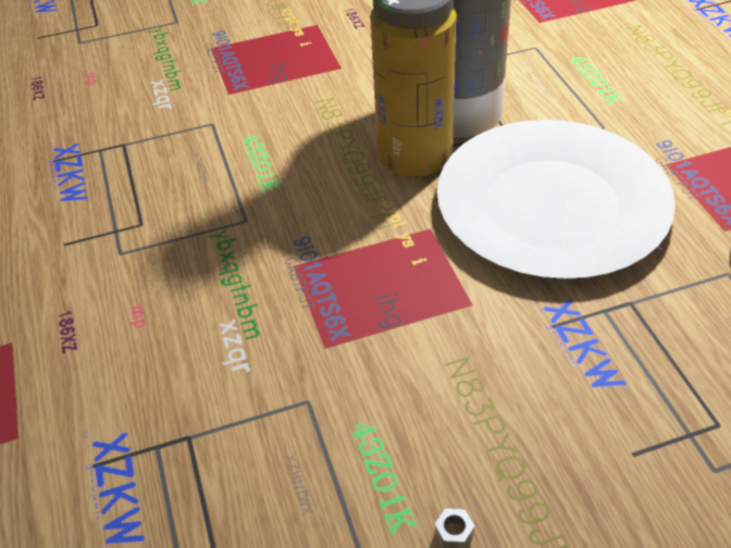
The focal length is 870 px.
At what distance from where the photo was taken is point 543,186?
26.90 inches

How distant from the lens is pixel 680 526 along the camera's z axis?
49.0cm

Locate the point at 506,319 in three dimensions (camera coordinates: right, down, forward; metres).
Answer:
(0.098, 0.031, 0.599)

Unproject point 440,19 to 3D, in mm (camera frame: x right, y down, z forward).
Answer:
(52, -177, 602)

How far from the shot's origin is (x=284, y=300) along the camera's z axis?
2.040 feet

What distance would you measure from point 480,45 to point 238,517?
394 mm

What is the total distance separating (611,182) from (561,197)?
4.4 centimetres

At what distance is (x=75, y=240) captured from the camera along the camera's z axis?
26.58 inches

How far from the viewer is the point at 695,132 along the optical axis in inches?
28.54

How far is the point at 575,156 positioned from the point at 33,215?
43.9 centimetres

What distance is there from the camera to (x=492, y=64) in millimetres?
691

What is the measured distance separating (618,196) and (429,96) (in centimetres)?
16.8

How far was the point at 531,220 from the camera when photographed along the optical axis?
2.160 feet

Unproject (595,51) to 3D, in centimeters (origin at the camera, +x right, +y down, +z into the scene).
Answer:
(21.6, -20.9, 81.2)

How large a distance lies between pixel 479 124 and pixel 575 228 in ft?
0.449

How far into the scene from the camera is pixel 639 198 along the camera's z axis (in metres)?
0.659

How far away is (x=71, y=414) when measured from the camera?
565mm
